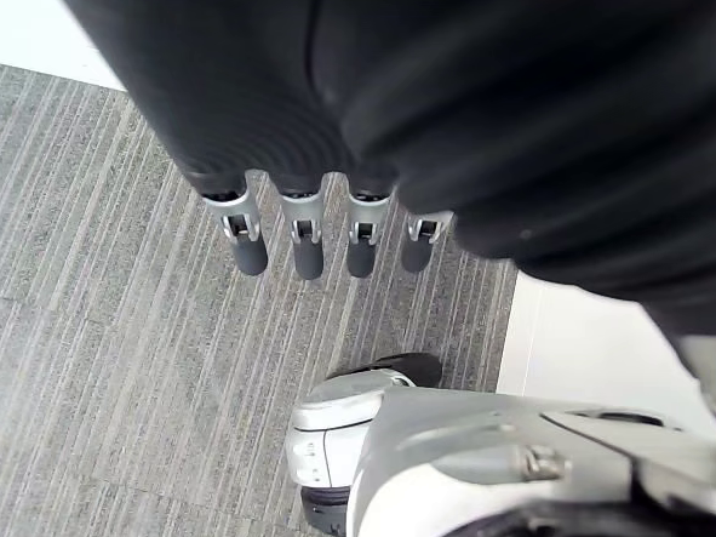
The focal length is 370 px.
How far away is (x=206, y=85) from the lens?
0.217 feet

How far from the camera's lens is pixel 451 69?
0.181ft

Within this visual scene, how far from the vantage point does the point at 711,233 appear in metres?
0.069

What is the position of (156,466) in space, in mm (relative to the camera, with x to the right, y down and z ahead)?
(-275, 272, 508)

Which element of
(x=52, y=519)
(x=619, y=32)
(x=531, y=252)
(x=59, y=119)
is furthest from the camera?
(x=59, y=119)

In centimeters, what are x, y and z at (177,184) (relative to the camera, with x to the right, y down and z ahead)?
(-28.3, -13.1, 59.7)

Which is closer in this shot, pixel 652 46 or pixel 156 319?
pixel 652 46

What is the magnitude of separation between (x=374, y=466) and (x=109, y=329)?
0.543 m

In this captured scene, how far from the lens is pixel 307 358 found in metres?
0.547

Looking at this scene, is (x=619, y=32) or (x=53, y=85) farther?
(x=53, y=85)

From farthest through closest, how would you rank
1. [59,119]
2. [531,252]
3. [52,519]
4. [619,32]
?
[59,119], [52,519], [531,252], [619,32]

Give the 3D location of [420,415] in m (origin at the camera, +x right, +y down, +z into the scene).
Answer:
(0.029, 0.067, 0.166)

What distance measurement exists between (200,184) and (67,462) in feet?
1.989

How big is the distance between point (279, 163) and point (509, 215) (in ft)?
0.174

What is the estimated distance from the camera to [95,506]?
0.495 meters

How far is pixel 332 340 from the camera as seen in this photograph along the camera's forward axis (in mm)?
556

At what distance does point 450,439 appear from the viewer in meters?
0.127

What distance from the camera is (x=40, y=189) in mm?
581

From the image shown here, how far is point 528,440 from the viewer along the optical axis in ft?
0.369

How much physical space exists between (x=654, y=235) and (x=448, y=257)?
0.522m

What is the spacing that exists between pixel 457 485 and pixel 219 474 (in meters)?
0.506

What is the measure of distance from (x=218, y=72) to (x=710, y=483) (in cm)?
13.7

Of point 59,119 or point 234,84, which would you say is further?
point 59,119
